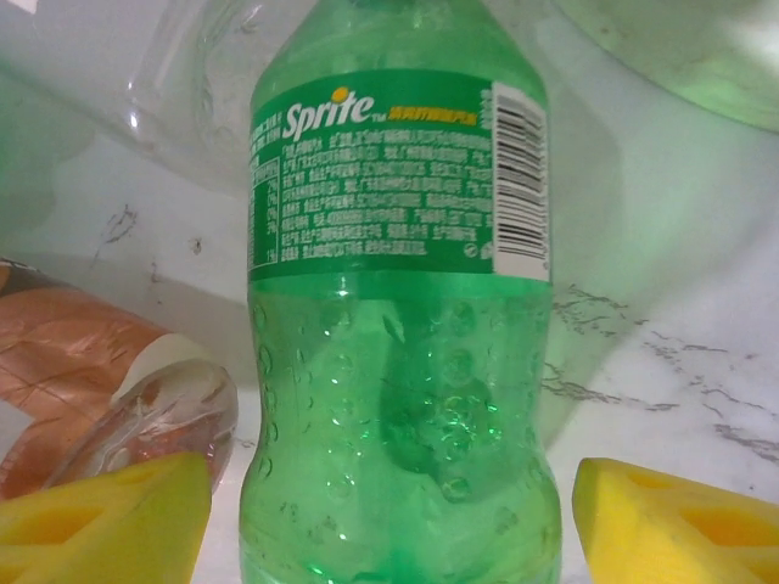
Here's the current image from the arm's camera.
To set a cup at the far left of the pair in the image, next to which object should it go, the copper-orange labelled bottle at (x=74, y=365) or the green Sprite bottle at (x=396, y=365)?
the copper-orange labelled bottle

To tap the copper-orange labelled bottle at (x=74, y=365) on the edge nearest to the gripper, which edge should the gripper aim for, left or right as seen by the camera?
right

